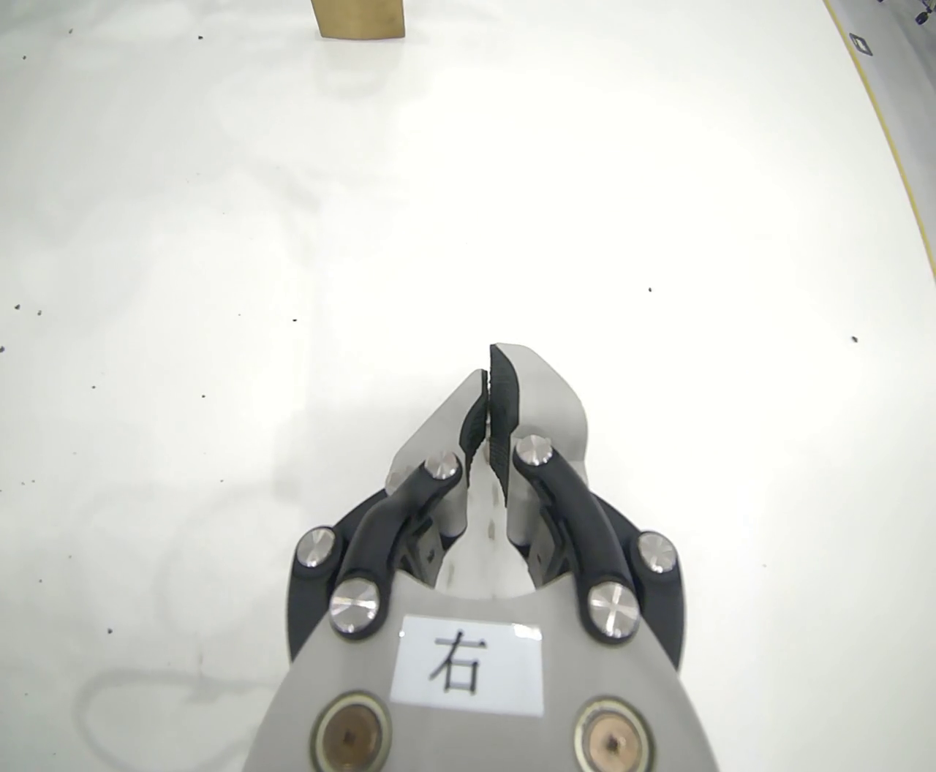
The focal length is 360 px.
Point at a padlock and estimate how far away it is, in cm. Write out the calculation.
Position in the image: (357, 18)
Opposite edges: (316, 20), (404, 20)
Size in pixels = 404 - 316 = 88 px
Real size ~ 4.3 cm
Depth = focal length * real size / size in pixels = 360 * 4.3 / 88 = 17.6 cm
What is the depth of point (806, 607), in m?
0.13
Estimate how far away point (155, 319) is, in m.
0.15
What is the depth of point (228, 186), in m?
0.16
